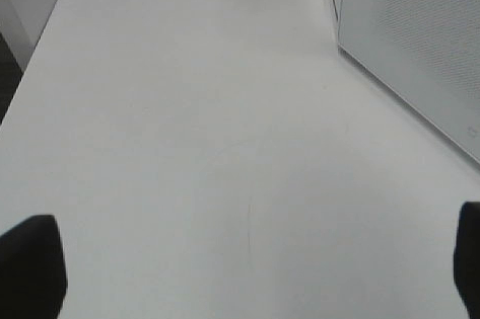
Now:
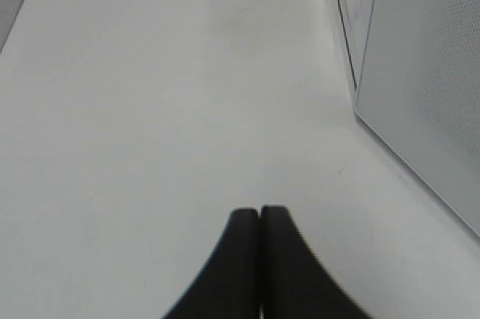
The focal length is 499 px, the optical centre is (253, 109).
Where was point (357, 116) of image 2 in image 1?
[339, 48]
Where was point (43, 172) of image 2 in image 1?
[92, 91]
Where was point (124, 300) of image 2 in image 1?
[159, 170]
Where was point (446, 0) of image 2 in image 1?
out of view
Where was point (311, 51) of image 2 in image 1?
[304, 7]
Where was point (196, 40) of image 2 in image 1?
[211, 0]
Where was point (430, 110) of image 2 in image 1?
[389, 27]
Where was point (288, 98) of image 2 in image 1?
[285, 40]
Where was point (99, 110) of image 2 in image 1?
[135, 50]
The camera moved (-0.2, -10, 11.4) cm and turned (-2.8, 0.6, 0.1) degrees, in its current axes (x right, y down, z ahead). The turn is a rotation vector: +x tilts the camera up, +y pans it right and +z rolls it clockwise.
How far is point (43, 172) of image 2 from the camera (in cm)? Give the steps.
In image 1: (92, 91)
Lens distortion: small
Without the rotation = (92, 91) rotated by (2.8, -0.6, -0.1) degrees = (86, 67)
Disparity in y = 67 - 172 = -105 px
Pixels from centre = 67 - 109 = -42 px
Depth = (focal length · move down - pixels from centre · move ahead) / disparity = (499 · (-10) - (-42) · 11.4) / (-105) = (-4990 - (-478.8)) / (-105) = -4511.2 / (-105) = 43.0 cm
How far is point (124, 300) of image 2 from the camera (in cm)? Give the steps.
In image 1: (159, 170)
Lens distortion: small
Without the rotation = (159, 170) rotated by (2.8, -0.6, -0.1) degrees = (154, 146)
Disparity in y = 146 - 300 = -154 px
Pixels from centre = 146 - 109 = 37 px
Depth = (focal length · move down - pixels from centre · move ahead) / disparity = (499 · (-10) - 37 · 11.4) / (-154) = (-4990 - 421.8) / (-154) = -5411.8 / (-154) = 35.1 cm
